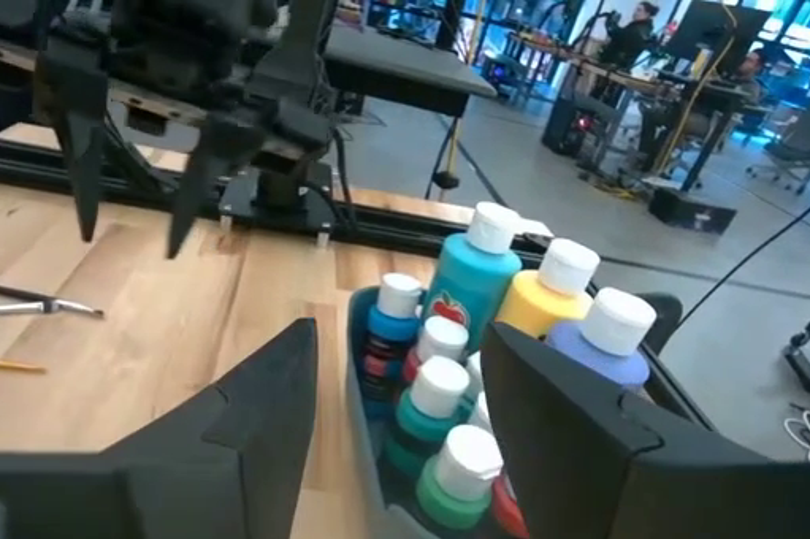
Should a rope on the white cap at (620, 319) be pulled leftwards to centre it in the frame?
A) yes
B) no
=> A) yes
Drag the white cap at (620, 319) horizontally toward the nearest side edge of the frame. Which of its sides is at the back, right or left?
A) left
B) right
=> A) left
